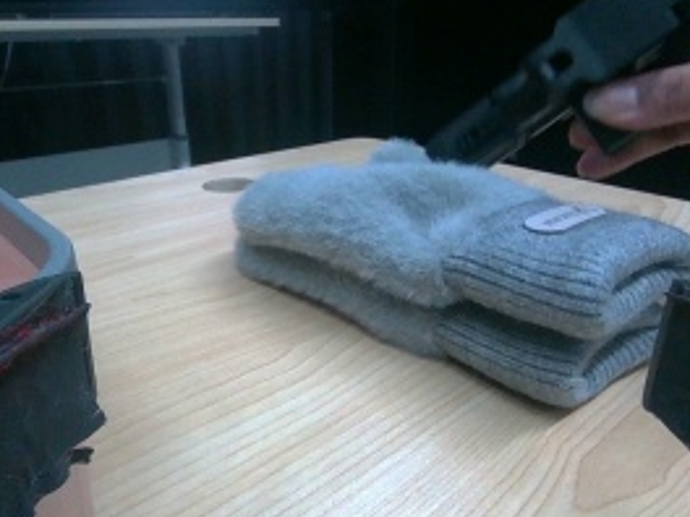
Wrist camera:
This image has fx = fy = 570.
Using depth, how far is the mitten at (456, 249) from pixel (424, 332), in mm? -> ~40 mm
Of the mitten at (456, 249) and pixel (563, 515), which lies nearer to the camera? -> Pixel (563, 515)
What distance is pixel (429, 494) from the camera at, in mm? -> ~177 mm
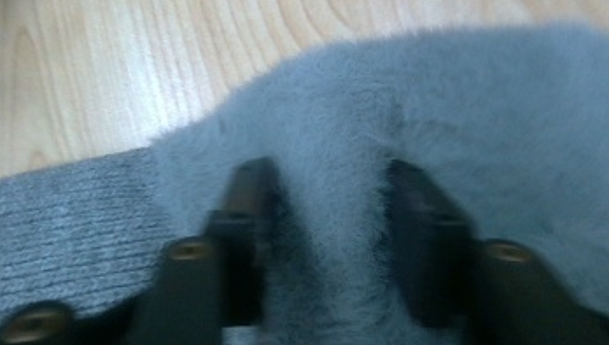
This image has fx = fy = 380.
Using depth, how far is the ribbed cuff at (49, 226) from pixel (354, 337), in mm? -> ~79 mm
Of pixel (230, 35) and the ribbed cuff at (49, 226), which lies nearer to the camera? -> The ribbed cuff at (49, 226)
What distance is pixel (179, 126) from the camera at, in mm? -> ~141 mm
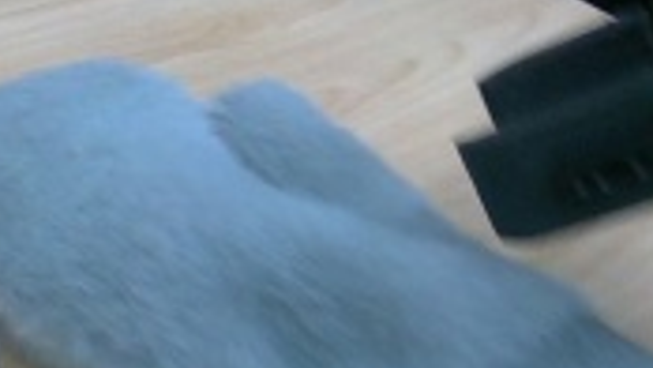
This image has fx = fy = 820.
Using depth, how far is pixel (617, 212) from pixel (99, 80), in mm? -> ~131 mm
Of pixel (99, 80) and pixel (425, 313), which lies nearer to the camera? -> Pixel (425, 313)
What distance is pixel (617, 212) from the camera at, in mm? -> ~156 mm
